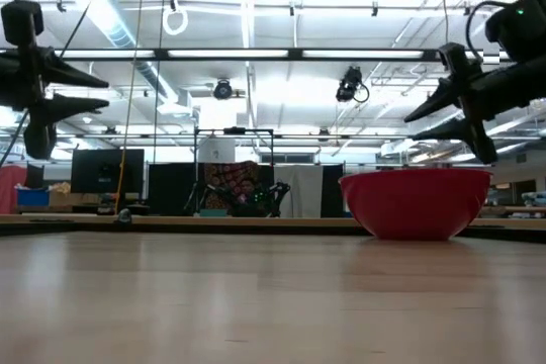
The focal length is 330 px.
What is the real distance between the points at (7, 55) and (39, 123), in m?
0.088
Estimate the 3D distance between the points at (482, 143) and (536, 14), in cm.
17.6
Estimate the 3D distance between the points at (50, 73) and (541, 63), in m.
0.612
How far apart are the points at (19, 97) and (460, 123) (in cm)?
59.9
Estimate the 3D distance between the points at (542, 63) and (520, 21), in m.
0.066
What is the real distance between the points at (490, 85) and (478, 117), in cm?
5.0
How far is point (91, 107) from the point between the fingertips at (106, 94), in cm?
2.7
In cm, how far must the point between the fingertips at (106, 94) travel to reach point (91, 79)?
2.7
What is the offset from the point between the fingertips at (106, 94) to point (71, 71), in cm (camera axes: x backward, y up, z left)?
2.7, 2.3, 3.3
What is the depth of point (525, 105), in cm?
44.1
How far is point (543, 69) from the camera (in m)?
0.422
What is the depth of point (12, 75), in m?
0.379
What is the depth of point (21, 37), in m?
0.359
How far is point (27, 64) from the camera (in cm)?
39.0
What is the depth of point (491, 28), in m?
0.480
